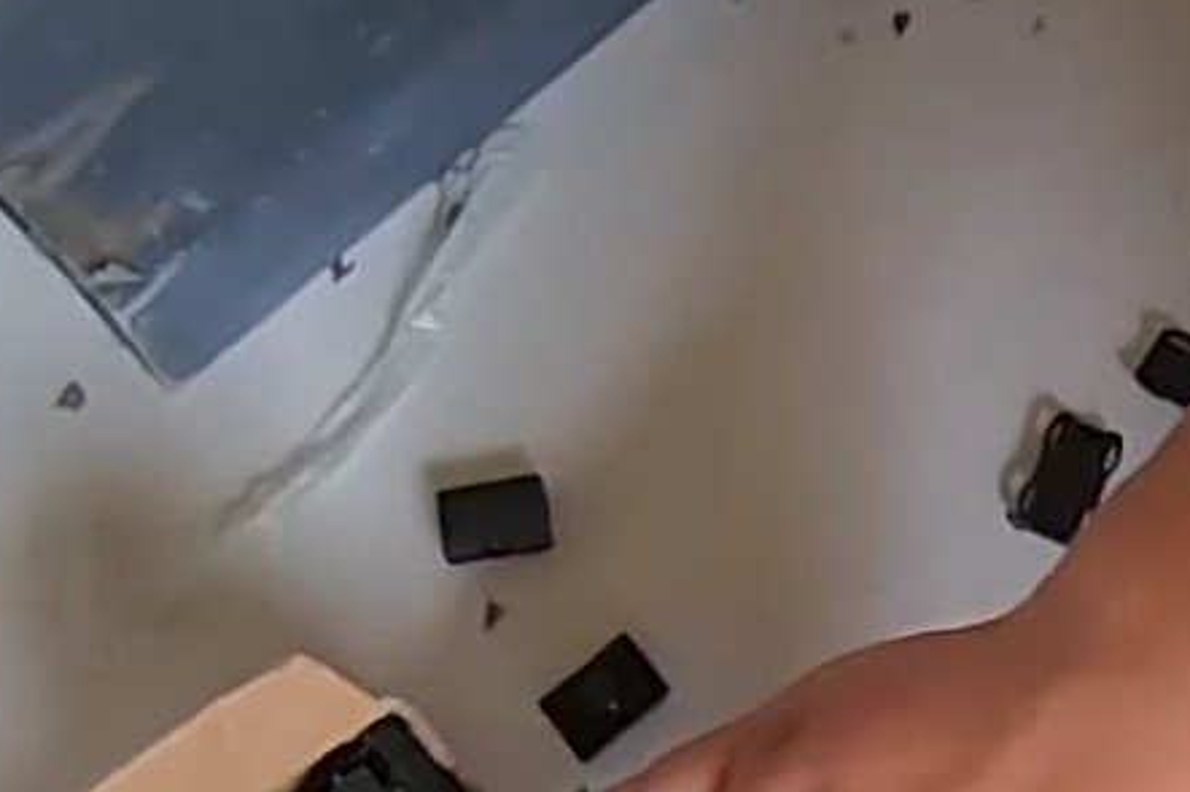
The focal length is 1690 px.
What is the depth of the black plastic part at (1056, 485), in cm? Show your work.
Edge pixels: (1087, 418), (1027, 533)
Physical size ≈ 3.4 cm
Size in pixels = √((1087 - 1027)² + (533 - 418)²) = 130 px
Distance = focal length · physical size / size in pixels = 1690 · 3.4 / 130 = 44.2 cm
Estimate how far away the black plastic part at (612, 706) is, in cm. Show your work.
Edge pixels: (558, 734), (651, 660)
Physical size ≈ 2.9 cm
Size in pixels = √((651 - 558)² + (734 - 660)²) = 119 px
Distance = focal length · physical size / size in pixels = 1690 · 2.9 / 119 = 41.2 cm
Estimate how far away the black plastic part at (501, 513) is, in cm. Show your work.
Edge pixels: (437, 528), (550, 511)
Physical size ≈ 3.0 cm
Size in pixels = √((550 - 437)² + (528 - 511)²) = 114 px
Distance = focal length · physical size / size in pixels = 1690 · 3.0 / 114 = 44.5 cm
